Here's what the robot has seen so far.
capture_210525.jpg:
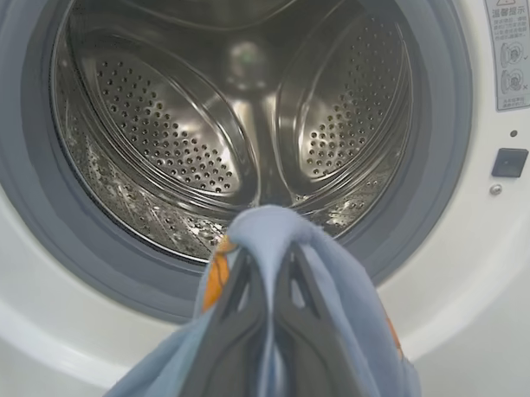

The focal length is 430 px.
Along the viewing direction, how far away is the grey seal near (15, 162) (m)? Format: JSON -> {"estimate_m": 0.293}
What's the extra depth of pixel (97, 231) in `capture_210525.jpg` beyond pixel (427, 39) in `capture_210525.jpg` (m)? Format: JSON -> {"estimate_m": 0.099}
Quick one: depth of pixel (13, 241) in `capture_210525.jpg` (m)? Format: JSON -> {"estimate_m": 0.324}
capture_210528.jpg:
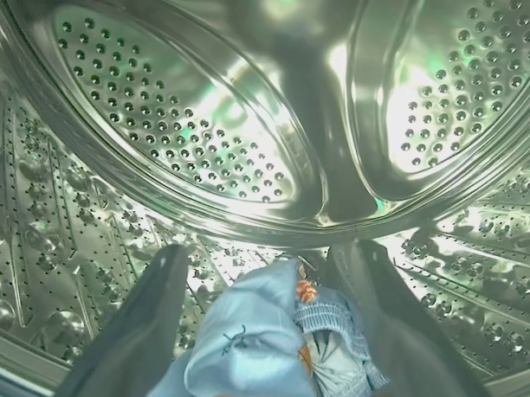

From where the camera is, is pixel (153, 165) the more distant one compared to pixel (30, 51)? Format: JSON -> {"estimate": true}
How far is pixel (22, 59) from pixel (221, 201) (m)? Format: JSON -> {"estimate_m": 0.227}
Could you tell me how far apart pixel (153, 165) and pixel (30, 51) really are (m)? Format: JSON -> {"estimate_m": 0.151}
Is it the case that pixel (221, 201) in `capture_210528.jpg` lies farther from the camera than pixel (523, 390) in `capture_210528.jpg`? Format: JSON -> {"estimate": true}
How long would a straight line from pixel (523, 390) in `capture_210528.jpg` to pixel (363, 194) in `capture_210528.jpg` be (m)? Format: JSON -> {"estimate_m": 0.264}
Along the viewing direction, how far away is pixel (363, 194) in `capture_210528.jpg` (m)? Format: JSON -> {"estimate_m": 0.429}
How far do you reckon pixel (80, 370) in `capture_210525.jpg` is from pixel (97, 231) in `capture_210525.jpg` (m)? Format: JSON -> {"estimate_m": 0.124}
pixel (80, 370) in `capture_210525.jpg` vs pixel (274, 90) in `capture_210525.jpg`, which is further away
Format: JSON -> {"estimate": "pixel (274, 90) in `capture_210525.jpg`"}
